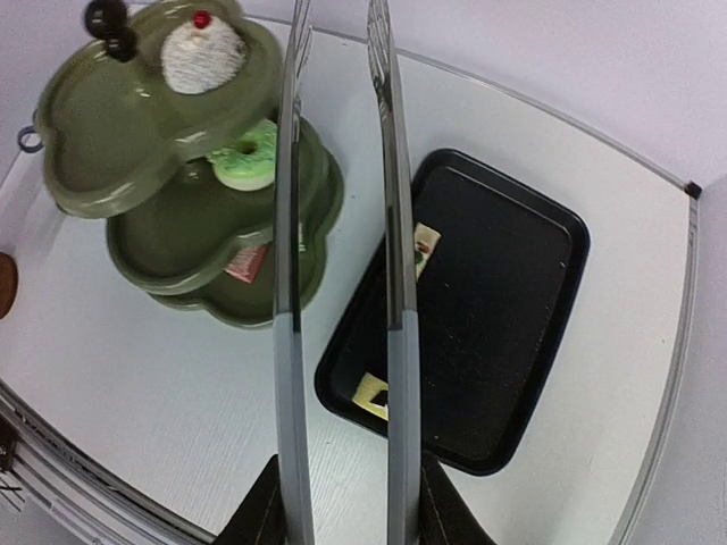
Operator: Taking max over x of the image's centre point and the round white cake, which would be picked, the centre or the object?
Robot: the centre
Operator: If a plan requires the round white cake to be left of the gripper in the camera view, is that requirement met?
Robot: yes
